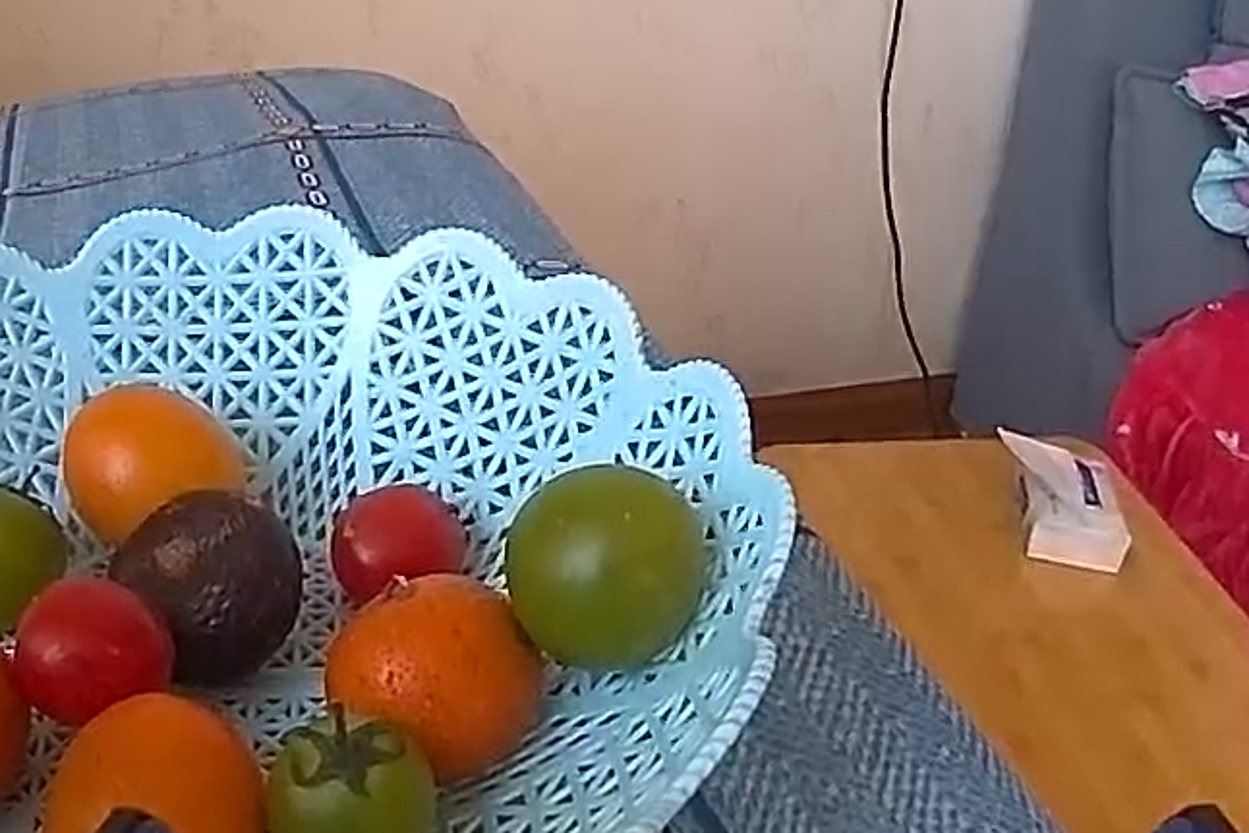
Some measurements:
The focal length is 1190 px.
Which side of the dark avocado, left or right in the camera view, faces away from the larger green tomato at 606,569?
left
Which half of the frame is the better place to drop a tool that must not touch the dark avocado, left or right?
right
